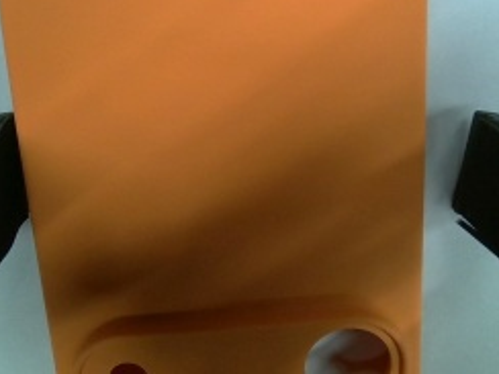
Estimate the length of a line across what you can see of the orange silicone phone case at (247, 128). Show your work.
Physical span: about 7.0 cm
Edges: (19, 128), (422, 128)
Span in pixels = 422 - 19 = 403 px
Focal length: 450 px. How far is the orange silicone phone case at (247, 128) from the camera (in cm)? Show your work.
Depth = focal length * physical span / span in pixels = 450 * 7.0 / 403 = 7.8 cm
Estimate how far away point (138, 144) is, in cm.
7.9
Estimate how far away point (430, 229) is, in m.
0.096
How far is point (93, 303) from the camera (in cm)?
8.6
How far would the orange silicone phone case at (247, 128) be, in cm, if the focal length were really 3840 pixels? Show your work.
Depth = focal length * physical span / span in pixels = 3840 * 7.0 / 403 = 66.7 cm
